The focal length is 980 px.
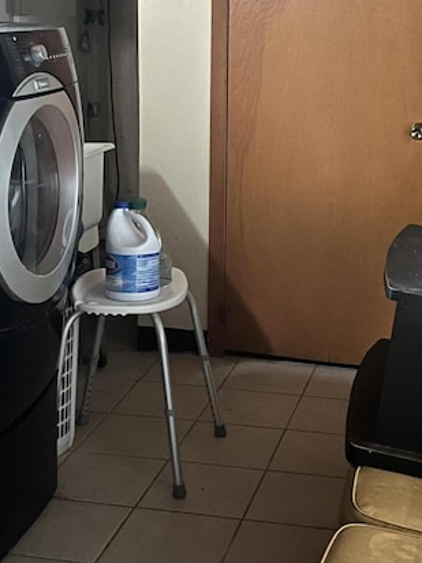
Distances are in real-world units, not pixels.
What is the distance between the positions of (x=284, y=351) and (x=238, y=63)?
3.80 feet

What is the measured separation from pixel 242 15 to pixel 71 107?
1138 millimetres

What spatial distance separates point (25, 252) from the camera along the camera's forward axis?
8.69 feet

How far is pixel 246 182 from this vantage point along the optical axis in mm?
3794

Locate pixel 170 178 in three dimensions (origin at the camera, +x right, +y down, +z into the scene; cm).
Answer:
(-16, -41, 390)

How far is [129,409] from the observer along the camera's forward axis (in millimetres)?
3476

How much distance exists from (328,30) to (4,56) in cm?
153

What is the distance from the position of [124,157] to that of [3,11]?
110 cm

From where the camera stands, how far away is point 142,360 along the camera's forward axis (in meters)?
3.94

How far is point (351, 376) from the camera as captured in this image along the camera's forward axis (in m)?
3.81

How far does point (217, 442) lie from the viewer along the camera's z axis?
3247 millimetres

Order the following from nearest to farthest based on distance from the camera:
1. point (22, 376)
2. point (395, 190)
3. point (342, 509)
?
point (342, 509) < point (22, 376) < point (395, 190)

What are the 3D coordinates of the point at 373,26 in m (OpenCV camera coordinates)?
(0.59, -0.93, 3.50)

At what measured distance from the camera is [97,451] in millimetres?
3175

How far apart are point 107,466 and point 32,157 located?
3.29 ft

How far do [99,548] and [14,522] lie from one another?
23cm

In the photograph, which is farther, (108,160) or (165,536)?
(108,160)

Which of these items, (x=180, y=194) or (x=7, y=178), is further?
(x=180, y=194)

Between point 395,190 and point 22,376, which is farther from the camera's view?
point 395,190

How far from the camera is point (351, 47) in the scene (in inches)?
139

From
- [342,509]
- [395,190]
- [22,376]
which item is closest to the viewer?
[342,509]

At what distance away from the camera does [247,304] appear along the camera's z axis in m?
3.92

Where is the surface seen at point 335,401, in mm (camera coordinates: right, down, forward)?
(454, 434, 3586)
